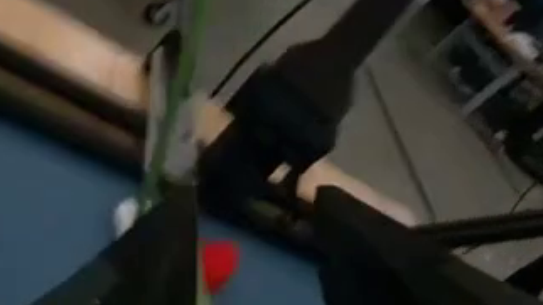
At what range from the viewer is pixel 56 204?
0.39 m

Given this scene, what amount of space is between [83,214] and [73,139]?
6.7 centimetres

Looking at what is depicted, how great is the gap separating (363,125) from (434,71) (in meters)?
2.54

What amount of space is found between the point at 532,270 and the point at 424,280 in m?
0.62

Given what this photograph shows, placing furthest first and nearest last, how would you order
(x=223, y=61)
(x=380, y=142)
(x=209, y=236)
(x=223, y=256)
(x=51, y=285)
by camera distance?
(x=380, y=142) → (x=223, y=61) → (x=209, y=236) → (x=223, y=256) → (x=51, y=285)

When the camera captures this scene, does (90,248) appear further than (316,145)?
No

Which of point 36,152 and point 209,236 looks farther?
point 209,236

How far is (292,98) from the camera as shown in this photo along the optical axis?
442mm

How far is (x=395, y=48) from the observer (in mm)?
5277

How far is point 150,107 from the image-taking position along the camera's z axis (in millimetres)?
511

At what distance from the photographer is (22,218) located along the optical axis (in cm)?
35.8

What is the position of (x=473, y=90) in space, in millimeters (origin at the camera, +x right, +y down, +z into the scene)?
(1970, -626, 5609)

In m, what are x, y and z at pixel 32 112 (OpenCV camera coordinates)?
(-0.187, -0.031, 0.409)

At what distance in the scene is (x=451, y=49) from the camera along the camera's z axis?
18.978 ft

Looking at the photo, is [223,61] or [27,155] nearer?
[27,155]

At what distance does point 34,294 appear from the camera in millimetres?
330

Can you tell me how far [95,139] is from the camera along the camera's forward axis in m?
0.44

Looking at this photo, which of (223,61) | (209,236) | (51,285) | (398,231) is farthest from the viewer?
(223,61)

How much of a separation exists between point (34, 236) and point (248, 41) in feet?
9.27

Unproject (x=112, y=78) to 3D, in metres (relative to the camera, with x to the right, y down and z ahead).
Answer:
(-0.159, -0.074, 0.527)

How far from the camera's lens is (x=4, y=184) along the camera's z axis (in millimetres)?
365

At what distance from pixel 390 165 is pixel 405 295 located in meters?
3.29

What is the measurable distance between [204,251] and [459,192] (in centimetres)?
358.6
